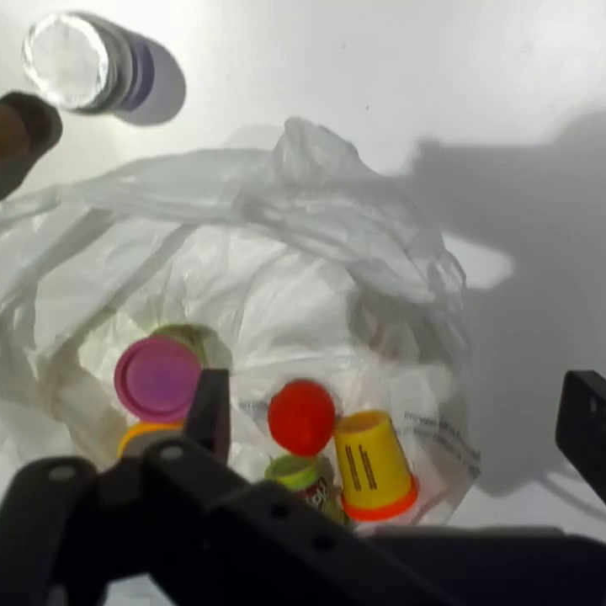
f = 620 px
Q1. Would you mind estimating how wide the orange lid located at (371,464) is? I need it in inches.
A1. 1.7 in.

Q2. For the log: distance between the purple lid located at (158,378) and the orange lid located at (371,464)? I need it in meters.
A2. 0.143 m.

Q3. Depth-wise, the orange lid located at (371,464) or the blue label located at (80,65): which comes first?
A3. The blue label.

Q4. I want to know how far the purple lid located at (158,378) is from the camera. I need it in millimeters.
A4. 356 mm.

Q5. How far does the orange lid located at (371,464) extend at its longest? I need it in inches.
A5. 2.7 in.

